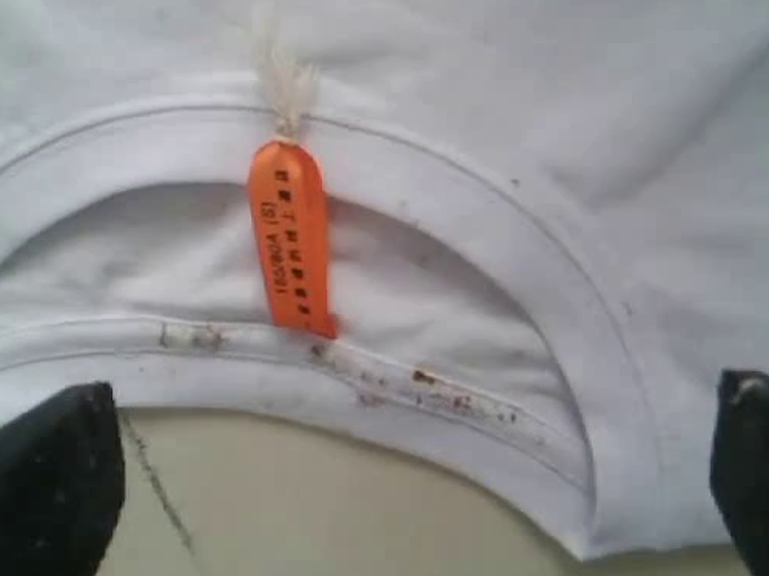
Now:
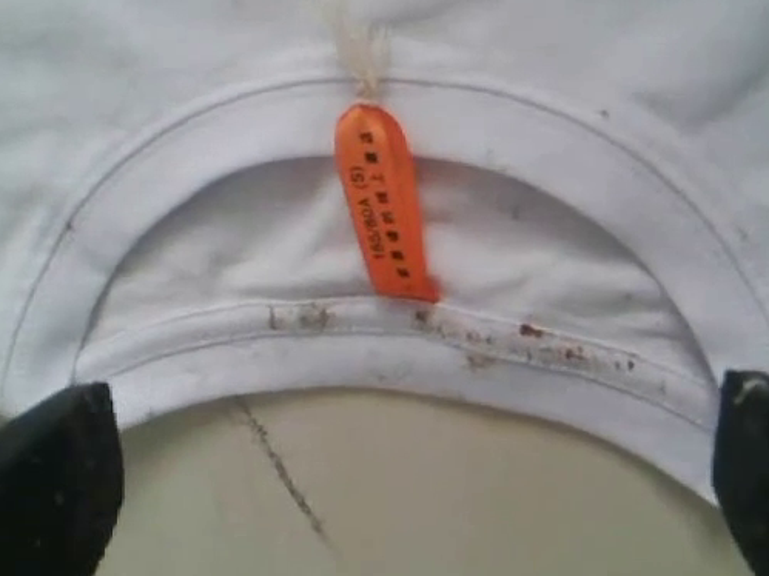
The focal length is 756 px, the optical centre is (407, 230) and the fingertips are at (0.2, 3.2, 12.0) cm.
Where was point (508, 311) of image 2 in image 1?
[403, 356]
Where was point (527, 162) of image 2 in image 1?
[438, 218]
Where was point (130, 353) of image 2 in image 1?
[7, 353]
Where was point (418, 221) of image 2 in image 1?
[325, 258]
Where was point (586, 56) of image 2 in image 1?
[504, 125]
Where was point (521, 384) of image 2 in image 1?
[408, 425]
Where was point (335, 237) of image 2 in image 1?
[238, 265]
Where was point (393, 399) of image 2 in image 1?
[275, 425]
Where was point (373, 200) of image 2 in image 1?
[282, 237]
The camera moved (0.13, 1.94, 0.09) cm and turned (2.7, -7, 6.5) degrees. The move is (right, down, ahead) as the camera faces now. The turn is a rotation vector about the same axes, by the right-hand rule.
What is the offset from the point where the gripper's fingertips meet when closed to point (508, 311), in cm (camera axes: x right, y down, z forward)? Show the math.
Match in image 1: (403, 356)
Lens distortion: small
Corrected for the turn = (403, 356) rotated by (-2.7, 7, -6.5) degrees = (513, 388)
Disparity in y = 388 - 311 = 77 px
Pixels from centre = 388 - 230 = 158 px
Depth = (focal length * move down - pixels from centre * move ahead) / disparity = (756 * 1.94 - 158 * 0.09) / 77 = (1466.64 - 14.22) / 77 = 1452.42 / 77 = 18.9 cm
Right of the camera = (x - centre x) * depth / focal length = (508 - 407) * 18.9 / 756 = 2.5 cm
Down from the camera = (y - centre y) * depth / focal length = (311 - 230) * 18.9 / 756 = 2.0 cm
Offset = (right, down, depth) - fingertips = (2.5, 2.0, 18.9) - (0.2, 3.2, 12.0) = (2.3, -1.2, 6.9) cm
Would the fingertips close on that exact spot? no
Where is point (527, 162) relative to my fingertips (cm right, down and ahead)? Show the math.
Match in image 1: (438, 218)
Lens distortion: small
Corrected for the turn = (438, 218) rotated by (-2.7, 7, -6.5) degrees = (532, 245)
Disparity in y = 245 - 162 = 83 px
Pixels from centre = 245 - 230 = 15 px
Depth = (focal length * move down - pixels from centre * move ahead) / disparity = (756 * 1.94 - 15 * 0.09) / 83 = (1466.64 - 1.35) / 83 = 1465.29 / 83 = 17.7 cm
Right of the camera = (x - centre x) * depth / focal length = (527 - 407) * 17.7 / 756 = 2.8 cm
Down from the camera = (y - centre y) * depth / focal length = (162 - 230) * 17.7 / 756 = -1.6 cm
Offset = (right, down, depth) - fingertips = (2.8, -1.6, 17.7) - (0.2, 3.2, 12.0) = (2.6, -4.8, 5.7) cm
Would the fingertips close on that exact spot? no
